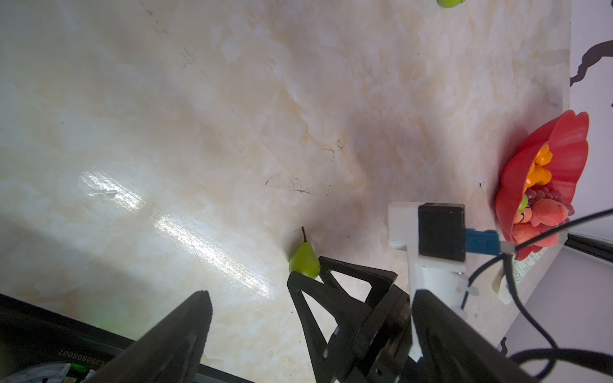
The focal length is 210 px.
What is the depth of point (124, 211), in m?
0.15
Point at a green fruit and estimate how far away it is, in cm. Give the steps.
Pixel: (303, 261)
Edge pixels: (292, 255), (319, 262)
Span in pixels = √((319 − 292)² + (262 − 255)²) = 28 px
True span ≈ 2.7 cm
Depth = focal length × true span / span in pixels = 210 × 2.7 / 28 = 20.2 cm
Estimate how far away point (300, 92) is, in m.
0.19
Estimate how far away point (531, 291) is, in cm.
64.3
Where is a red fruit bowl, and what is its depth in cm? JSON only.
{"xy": [563, 133], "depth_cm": 38.1}
